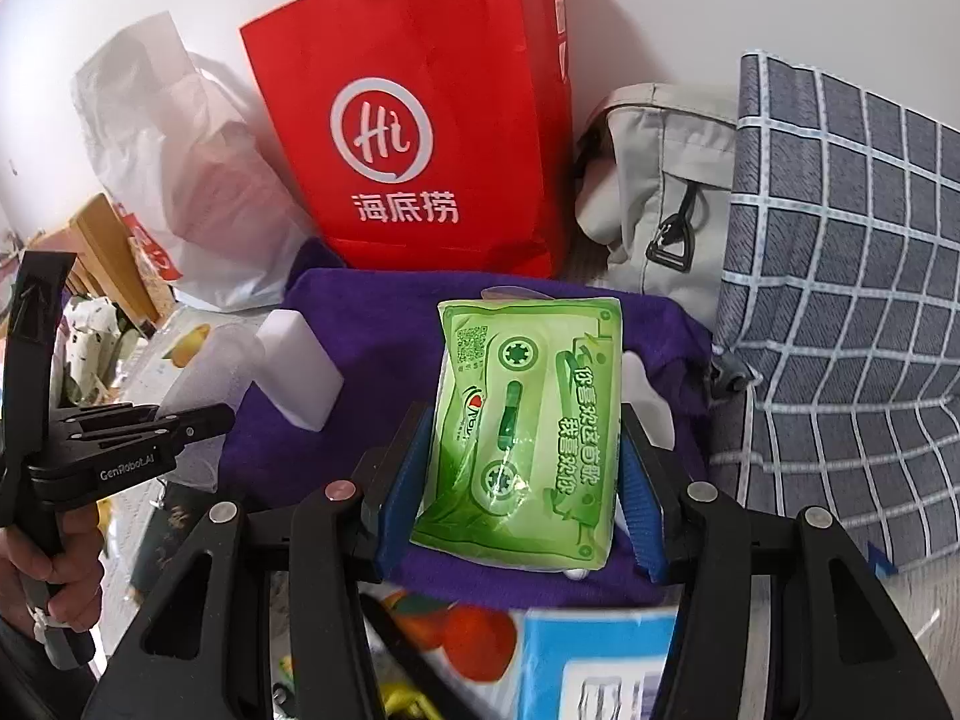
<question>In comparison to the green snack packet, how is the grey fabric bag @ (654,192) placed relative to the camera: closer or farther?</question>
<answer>farther</answer>
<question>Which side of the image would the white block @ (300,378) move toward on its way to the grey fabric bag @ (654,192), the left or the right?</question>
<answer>right</answer>
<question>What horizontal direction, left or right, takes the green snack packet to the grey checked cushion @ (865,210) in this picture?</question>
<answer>right</answer>
